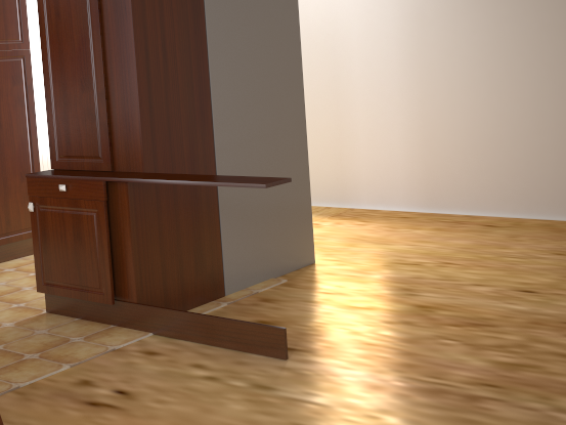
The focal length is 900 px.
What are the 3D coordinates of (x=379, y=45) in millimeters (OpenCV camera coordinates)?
(807, -1396, 7524)

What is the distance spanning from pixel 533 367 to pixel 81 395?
1.89 meters

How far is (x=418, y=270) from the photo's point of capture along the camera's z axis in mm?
5618

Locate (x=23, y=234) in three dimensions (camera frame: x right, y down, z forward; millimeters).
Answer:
(-1916, 159, 6637)

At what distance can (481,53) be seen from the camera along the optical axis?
701 centimetres

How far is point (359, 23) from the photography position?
24.9ft

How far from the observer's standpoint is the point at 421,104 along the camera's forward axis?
24.3ft

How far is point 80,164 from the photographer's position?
493 centimetres

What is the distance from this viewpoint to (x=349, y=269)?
575 centimetres

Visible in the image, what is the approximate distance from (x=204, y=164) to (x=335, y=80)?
10.0ft

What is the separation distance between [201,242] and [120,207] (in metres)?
0.60

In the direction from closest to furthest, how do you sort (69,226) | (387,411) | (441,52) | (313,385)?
(387,411) → (313,385) → (69,226) → (441,52)

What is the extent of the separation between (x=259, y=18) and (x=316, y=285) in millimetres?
1625

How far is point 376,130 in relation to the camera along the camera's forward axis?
25.2 ft

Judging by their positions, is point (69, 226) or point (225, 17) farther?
point (225, 17)

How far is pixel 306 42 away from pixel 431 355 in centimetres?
441

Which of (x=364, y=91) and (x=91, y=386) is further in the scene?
(x=364, y=91)

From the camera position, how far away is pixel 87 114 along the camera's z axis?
4830 millimetres

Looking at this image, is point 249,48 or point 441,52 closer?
point 249,48

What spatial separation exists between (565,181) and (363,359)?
3338 millimetres

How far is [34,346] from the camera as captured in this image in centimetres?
453

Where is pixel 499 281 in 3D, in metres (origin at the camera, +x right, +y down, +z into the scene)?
(1.23, 0.38, 5.28)

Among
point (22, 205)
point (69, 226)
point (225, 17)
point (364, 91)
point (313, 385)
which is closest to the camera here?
point (313, 385)
